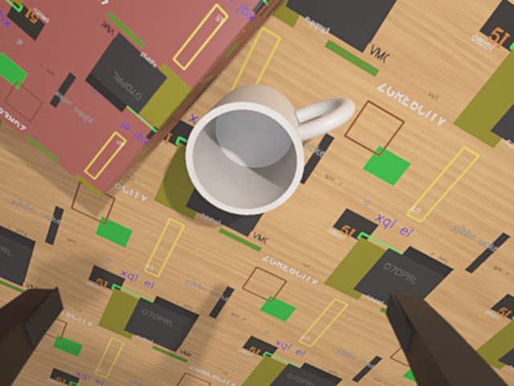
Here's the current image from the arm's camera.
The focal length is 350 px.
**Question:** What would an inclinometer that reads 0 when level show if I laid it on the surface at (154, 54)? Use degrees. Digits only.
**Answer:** 0

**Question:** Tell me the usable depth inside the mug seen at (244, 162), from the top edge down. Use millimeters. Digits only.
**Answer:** 71

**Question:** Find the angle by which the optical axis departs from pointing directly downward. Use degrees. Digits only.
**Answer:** 26

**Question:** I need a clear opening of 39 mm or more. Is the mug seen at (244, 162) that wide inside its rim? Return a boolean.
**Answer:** True

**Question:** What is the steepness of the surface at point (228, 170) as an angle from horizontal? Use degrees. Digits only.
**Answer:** 89

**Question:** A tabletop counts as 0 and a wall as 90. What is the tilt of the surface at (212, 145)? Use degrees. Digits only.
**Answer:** 89

